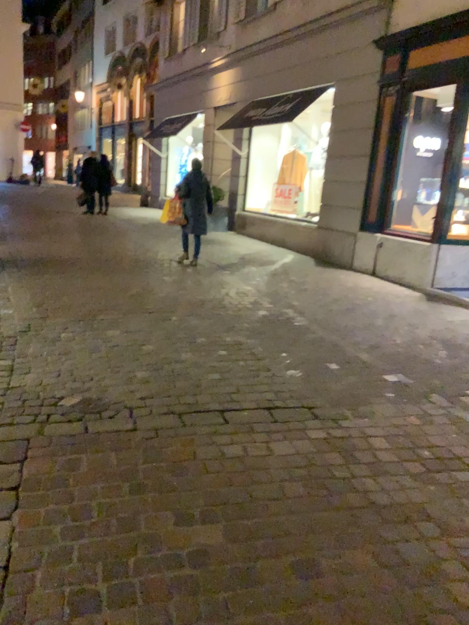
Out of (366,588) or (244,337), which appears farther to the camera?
(244,337)

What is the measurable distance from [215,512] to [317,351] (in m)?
2.24

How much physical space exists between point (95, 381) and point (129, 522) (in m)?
1.39

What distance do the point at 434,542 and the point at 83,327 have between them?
302cm

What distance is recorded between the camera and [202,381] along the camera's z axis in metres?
3.37

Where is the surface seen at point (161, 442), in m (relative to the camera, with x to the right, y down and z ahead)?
(-0.36, 0.67, 2.57)

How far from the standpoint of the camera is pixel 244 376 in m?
3.51

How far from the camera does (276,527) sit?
6.59ft

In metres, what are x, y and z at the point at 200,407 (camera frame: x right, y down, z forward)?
(-0.19, 0.59, 2.99)

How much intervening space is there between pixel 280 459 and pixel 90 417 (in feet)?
3.38

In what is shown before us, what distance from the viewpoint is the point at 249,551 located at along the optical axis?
187cm

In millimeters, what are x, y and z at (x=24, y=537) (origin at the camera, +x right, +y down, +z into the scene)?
(-746, 826, 1858)

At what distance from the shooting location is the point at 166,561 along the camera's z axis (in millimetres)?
1791

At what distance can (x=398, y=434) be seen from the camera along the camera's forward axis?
2875 mm

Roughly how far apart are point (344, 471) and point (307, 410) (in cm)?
65

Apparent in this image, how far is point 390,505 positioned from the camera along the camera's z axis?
7.29ft

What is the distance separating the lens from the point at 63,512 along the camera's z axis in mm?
1992

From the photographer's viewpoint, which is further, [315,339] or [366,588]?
[315,339]

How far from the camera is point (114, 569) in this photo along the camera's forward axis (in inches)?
68.5

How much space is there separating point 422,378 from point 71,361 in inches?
98.2
